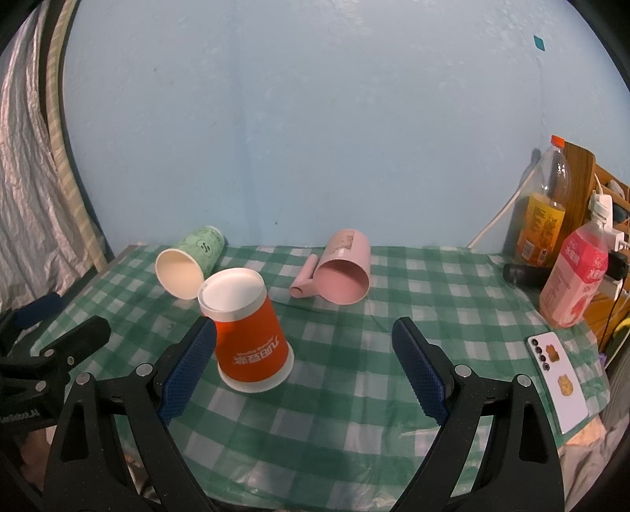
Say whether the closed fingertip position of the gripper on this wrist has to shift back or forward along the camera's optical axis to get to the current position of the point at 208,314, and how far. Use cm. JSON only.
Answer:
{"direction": "forward", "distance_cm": 5.1}

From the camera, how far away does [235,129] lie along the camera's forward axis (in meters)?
0.357

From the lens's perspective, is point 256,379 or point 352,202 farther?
point 352,202

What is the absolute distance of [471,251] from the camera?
15.63 inches

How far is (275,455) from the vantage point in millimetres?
160

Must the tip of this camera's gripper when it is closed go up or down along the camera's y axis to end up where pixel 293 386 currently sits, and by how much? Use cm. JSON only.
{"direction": "down", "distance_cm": 9.8}

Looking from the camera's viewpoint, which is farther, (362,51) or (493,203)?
(493,203)

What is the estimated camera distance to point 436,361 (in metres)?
0.074

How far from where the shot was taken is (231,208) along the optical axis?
438mm

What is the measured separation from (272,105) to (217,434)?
0.437 meters

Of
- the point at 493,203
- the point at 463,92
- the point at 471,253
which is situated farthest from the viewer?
the point at 471,253

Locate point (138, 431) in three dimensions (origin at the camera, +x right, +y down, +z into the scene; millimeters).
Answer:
(-45, 47, 40)

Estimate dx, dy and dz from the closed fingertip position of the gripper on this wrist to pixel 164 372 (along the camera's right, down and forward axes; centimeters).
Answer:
(-4.9, 0.4, -6.3)

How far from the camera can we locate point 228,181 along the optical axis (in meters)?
0.410

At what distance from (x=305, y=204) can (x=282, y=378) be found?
286mm

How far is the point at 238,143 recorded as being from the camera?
1.218ft

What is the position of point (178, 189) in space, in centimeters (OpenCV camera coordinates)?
(-25.7, -13.4, 42.9)

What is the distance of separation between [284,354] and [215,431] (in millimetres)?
109

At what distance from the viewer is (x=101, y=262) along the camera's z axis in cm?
49.0

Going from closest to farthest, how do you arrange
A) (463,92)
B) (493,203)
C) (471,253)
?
1. (463,92)
2. (493,203)
3. (471,253)

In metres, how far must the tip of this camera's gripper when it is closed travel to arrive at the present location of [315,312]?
0.190

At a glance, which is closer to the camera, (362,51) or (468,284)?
(362,51)

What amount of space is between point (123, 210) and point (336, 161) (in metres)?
0.522

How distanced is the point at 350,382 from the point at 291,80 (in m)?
0.413

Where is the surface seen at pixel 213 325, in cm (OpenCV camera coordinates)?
(-4.4, 3.3, 10.6)

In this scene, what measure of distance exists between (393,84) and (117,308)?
574 mm

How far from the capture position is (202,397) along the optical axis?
0.686 ft
